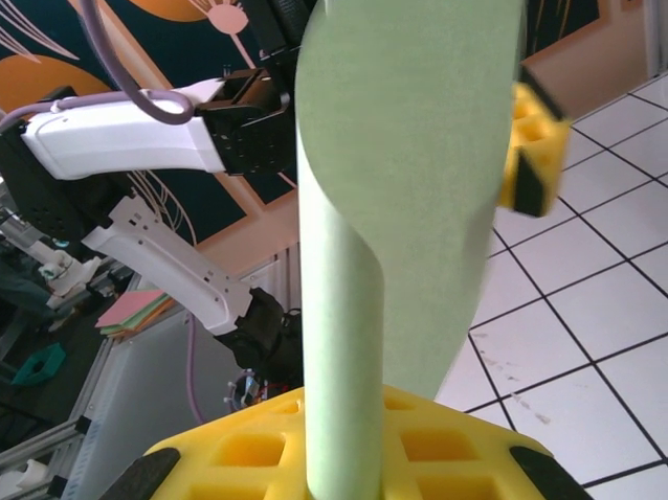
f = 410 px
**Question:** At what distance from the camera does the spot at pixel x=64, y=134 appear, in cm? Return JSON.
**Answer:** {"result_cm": 34.3}

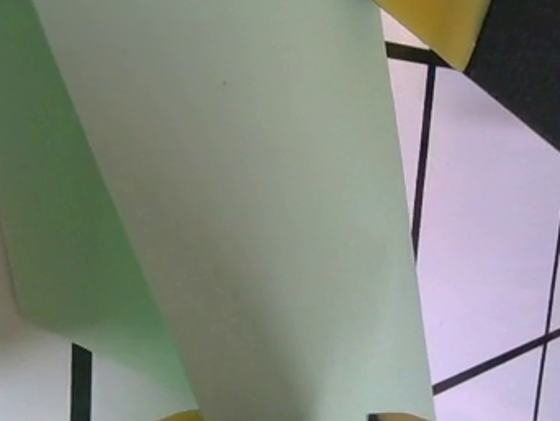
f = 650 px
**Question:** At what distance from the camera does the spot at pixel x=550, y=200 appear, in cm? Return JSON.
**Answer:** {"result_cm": 24.0}

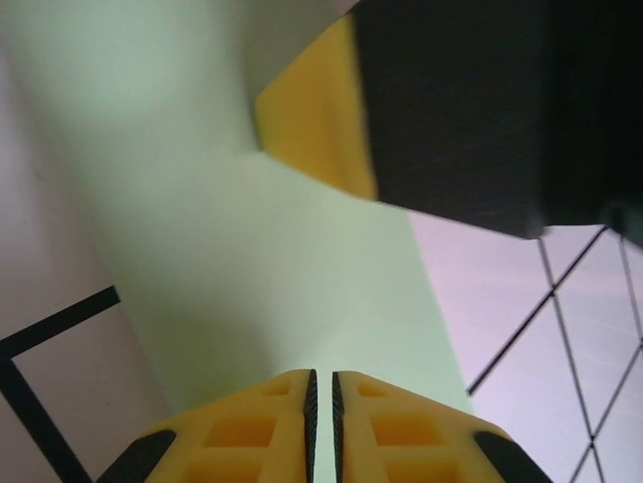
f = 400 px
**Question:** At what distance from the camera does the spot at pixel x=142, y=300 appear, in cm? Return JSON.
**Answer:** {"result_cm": 8.9}

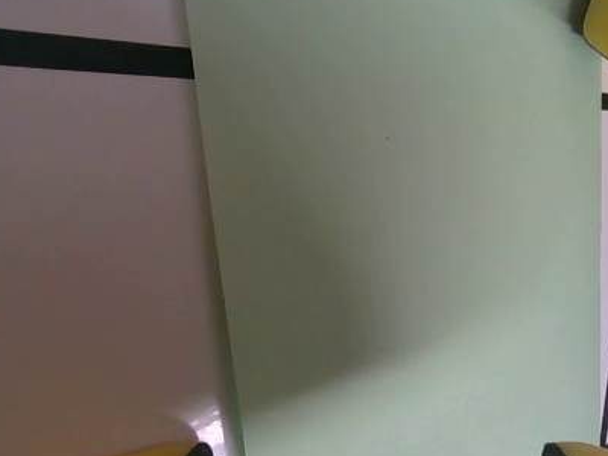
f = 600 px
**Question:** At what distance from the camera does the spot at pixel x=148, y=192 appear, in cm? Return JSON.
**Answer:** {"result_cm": 8.3}

